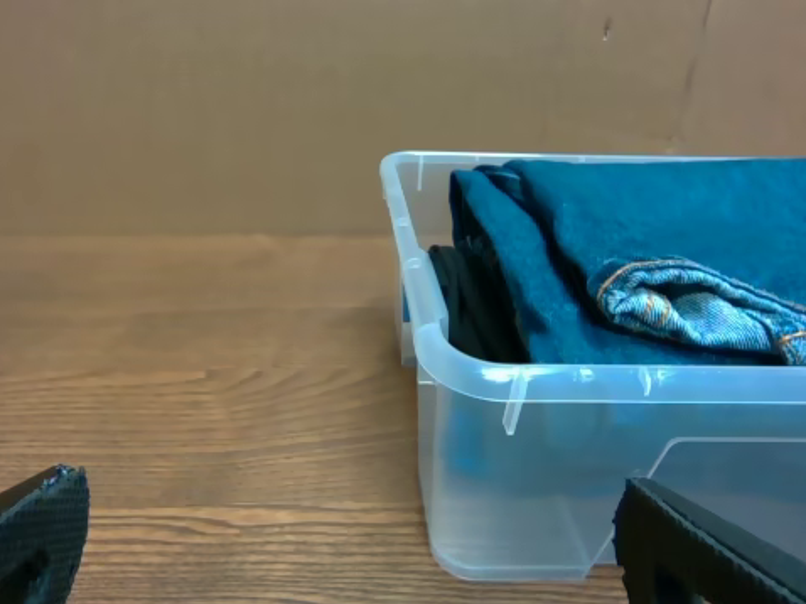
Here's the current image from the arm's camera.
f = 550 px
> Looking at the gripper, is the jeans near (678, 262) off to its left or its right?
right
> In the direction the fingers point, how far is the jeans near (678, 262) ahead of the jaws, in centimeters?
15.6 cm
